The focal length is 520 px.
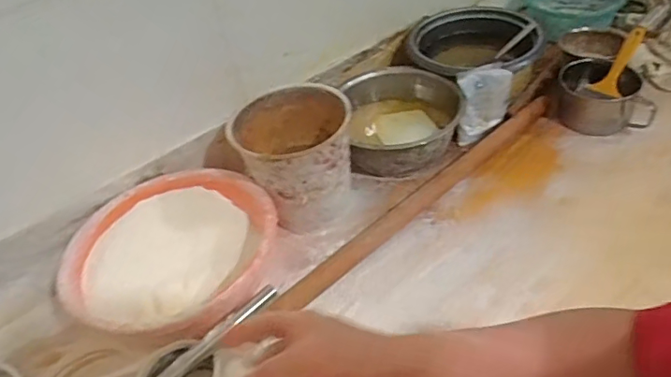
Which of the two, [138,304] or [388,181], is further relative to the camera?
[388,181]

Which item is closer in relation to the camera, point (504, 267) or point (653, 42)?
point (504, 267)

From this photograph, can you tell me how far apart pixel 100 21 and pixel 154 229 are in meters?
0.297

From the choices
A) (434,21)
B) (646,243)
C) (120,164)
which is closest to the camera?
(646,243)

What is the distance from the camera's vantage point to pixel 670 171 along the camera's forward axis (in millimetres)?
769

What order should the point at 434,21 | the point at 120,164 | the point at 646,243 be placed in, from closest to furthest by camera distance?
1. the point at 646,243
2. the point at 120,164
3. the point at 434,21

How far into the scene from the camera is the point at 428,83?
881 millimetres

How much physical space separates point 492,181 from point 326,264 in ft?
0.979

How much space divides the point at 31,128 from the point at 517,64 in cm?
73.0

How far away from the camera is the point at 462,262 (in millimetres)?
736

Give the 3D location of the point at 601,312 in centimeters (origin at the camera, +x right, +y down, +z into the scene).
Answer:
(21.1, 9.9, 40.0)

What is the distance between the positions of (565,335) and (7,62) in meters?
0.724

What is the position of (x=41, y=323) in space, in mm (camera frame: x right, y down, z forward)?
(-425, 196, 801)

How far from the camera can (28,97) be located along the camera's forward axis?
0.724m

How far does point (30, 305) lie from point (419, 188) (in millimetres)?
597

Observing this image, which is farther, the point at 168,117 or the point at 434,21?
the point at 434,21

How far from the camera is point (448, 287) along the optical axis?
702 millimetres

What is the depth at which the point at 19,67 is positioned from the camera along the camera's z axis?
706 millimetres

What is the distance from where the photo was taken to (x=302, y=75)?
0.871m

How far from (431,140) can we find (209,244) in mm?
365

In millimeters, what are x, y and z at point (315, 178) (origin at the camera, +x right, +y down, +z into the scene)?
(-26, -14, 727)

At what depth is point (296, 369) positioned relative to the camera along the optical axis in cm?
39.2

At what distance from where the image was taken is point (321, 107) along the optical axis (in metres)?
0.790
